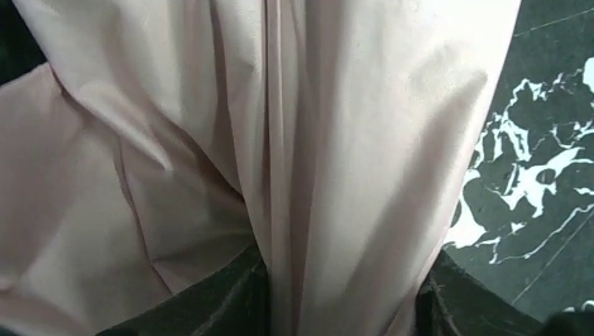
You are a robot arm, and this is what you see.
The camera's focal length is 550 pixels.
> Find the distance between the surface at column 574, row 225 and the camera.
204 mm.
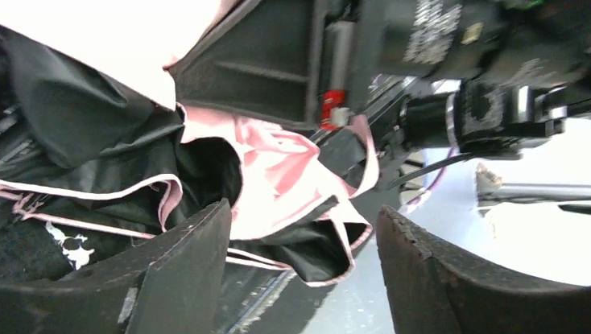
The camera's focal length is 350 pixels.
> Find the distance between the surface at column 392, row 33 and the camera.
143 mm.
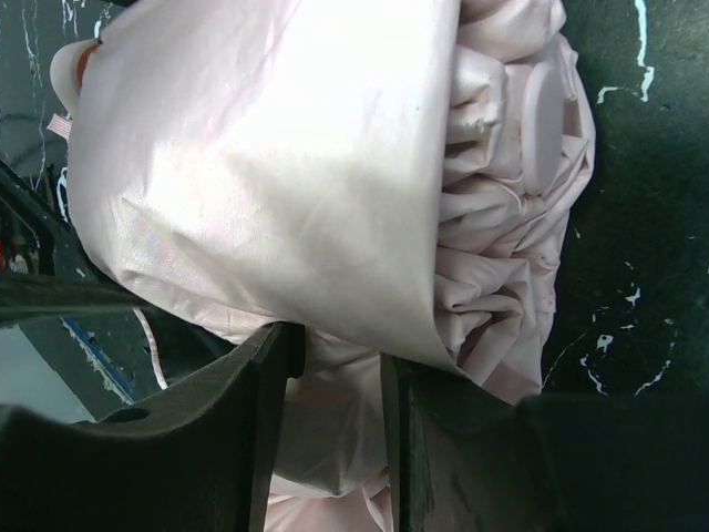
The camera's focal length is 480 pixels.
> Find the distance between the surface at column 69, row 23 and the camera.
243 mm.
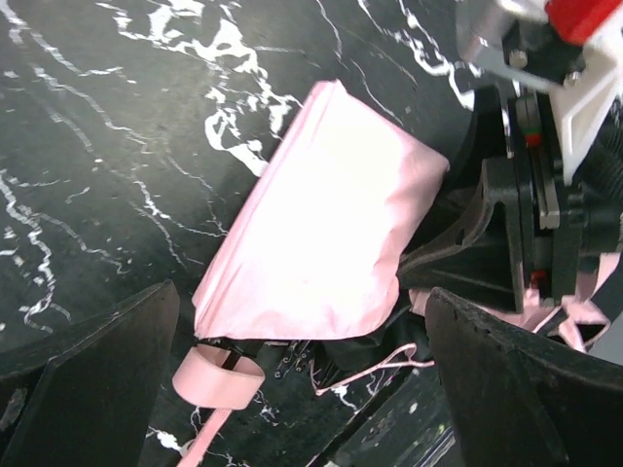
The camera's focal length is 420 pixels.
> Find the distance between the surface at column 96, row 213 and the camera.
235 mm.
